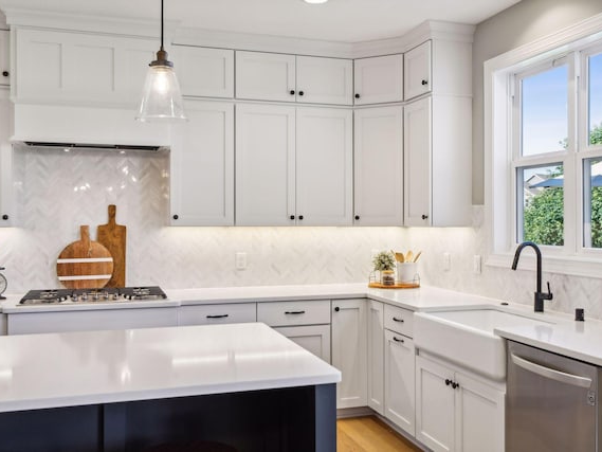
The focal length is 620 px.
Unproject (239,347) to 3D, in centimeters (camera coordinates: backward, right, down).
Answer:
(-230, -23, 45)

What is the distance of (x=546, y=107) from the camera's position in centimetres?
349

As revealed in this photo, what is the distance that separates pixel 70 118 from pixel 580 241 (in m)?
3.02

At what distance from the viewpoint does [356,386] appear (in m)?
4.15

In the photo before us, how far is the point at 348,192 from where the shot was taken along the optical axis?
444 centimetres

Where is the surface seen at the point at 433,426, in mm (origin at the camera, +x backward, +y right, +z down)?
(-3360, 724, 1095)

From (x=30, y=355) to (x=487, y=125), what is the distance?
2907 mm

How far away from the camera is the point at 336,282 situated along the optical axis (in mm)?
4758

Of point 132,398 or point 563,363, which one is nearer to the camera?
point 132,398

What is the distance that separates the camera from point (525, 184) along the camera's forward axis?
369cm

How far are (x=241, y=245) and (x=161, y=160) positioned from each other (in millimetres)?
835

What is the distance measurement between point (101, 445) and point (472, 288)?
9.00 ft

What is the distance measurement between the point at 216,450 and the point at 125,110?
8.40ft

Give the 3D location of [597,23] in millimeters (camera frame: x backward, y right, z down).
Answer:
(-2952, 1431, -976)

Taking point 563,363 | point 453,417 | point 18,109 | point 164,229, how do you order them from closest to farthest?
point 563,363 → point 453,417 → point 18,109 → point 164,229

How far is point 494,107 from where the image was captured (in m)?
3.79

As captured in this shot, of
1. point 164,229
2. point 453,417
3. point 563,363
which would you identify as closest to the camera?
point 563,363

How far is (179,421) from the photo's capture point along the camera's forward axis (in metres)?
2.14

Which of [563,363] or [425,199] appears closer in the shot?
[563,363]

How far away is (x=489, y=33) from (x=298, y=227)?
1.87m

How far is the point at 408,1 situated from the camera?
3.59 metres

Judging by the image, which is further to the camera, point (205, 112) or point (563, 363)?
point (205, 112)

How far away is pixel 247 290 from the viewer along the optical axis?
431 centimetres
